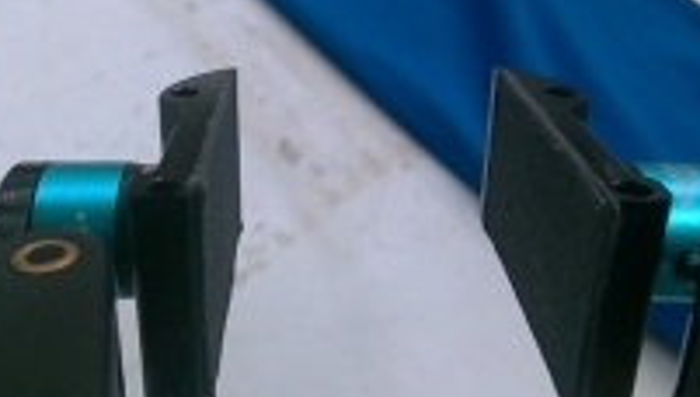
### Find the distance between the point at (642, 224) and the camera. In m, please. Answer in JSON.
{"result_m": 0.079}

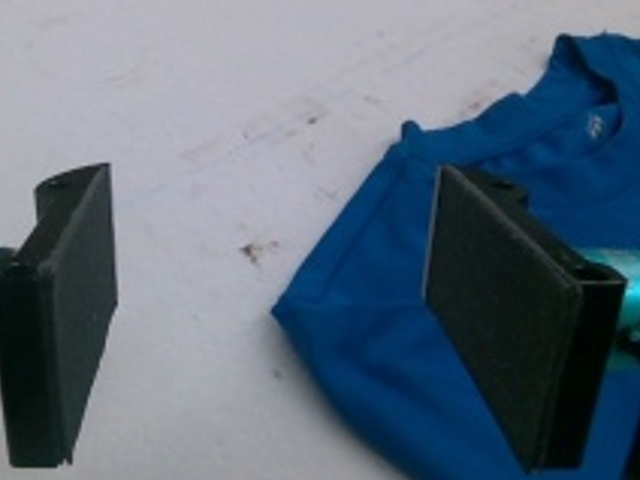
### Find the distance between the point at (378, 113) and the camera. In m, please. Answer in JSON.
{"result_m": 0.279}

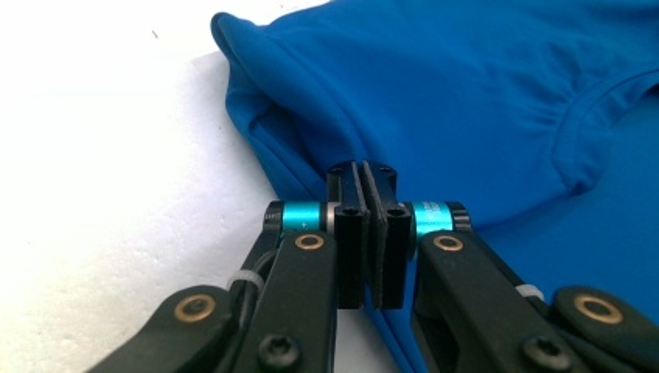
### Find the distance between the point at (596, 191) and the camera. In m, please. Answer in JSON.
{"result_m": 0.152}

